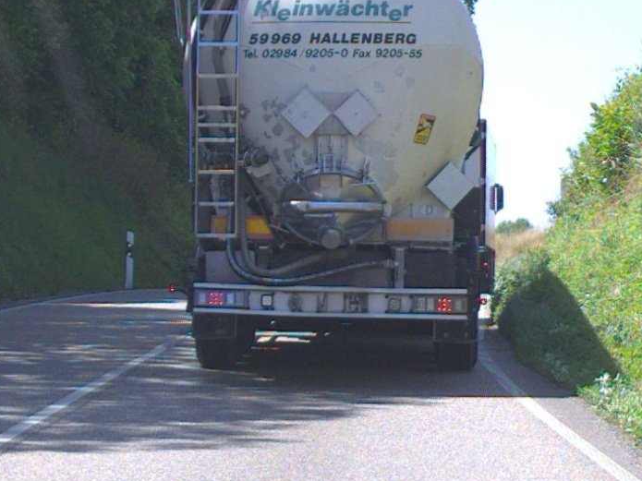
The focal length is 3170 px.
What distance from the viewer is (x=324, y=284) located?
25.5 m

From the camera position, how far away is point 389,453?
66.1ft

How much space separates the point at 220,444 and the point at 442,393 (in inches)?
205

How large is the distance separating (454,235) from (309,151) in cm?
144

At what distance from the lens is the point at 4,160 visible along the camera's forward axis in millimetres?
52627

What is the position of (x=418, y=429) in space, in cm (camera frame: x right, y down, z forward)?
(68, 132, 2213)

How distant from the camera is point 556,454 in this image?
2034cm

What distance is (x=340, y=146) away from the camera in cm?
2553

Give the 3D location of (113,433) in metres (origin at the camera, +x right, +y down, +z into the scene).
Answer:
(-1.39, 1.28, 21.19)

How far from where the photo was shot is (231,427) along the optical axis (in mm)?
22062

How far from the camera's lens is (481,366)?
28.0 metres

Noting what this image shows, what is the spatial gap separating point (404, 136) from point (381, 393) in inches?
81.8

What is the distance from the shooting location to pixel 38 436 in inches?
828

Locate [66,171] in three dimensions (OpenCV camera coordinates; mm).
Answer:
(-4727, -1283, 59012)

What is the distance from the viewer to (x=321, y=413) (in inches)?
916
